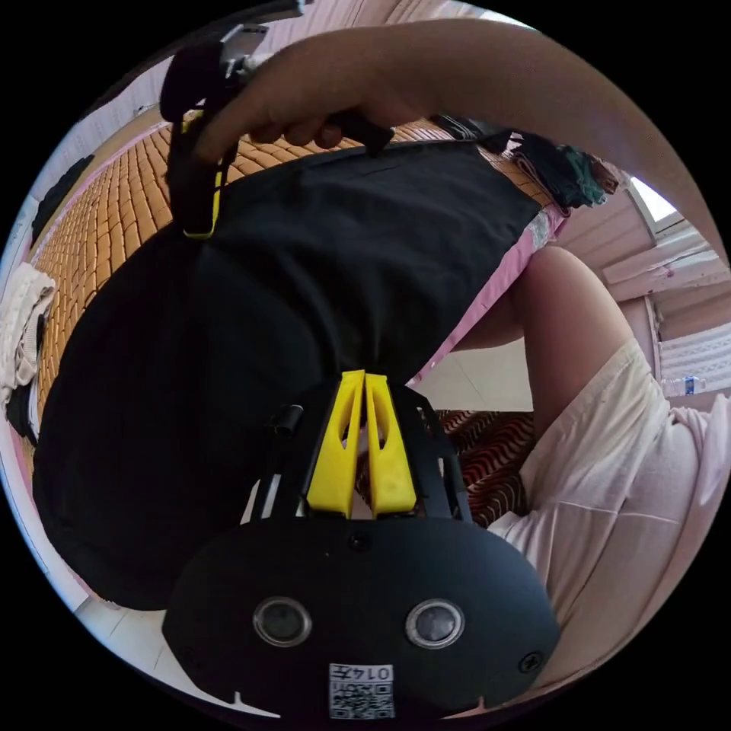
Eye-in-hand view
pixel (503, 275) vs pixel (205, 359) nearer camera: pixel (205, 359)
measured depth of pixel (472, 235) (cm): 21.5
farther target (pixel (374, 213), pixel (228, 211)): pixel (374, 213)
